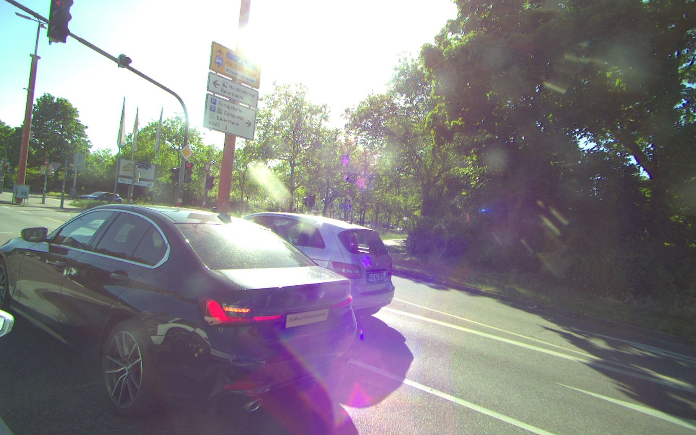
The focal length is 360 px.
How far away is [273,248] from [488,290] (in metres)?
9.36

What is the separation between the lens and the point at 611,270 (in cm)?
1124

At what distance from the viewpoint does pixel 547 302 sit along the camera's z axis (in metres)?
10.2

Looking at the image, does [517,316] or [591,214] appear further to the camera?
[591,214]

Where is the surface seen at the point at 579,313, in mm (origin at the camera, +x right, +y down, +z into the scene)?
(5929, 2146, 9211)

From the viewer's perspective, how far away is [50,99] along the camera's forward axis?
175 ft

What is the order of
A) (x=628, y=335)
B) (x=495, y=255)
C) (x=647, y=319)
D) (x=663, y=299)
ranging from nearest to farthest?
1. (x=628, y=335)
2. (x=647, y=319)
3. (x=663, y=299)
4. (x=495, y=255)

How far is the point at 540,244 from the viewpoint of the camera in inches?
526

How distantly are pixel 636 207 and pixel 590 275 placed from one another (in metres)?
4.23

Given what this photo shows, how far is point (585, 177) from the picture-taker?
1389 centimetres

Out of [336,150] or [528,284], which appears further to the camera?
[336,150]

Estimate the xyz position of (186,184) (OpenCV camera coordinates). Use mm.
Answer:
(-6206, -1577, 13632)

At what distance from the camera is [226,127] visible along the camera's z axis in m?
13.0

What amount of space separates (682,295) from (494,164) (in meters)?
6.33

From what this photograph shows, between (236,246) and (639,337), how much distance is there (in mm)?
9251

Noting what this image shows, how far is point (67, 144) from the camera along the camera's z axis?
55.1m

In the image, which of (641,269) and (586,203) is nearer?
(641,269)

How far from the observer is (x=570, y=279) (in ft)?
38.4

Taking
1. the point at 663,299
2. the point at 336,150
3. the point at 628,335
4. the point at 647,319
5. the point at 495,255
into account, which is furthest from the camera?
the point at 336,150

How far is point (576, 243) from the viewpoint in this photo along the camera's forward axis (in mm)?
12599

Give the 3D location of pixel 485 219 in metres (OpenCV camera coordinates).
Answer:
(6.76, -0.38, 17.72)

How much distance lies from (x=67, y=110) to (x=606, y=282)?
69.3 m

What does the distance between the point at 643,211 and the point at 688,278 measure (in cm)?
432
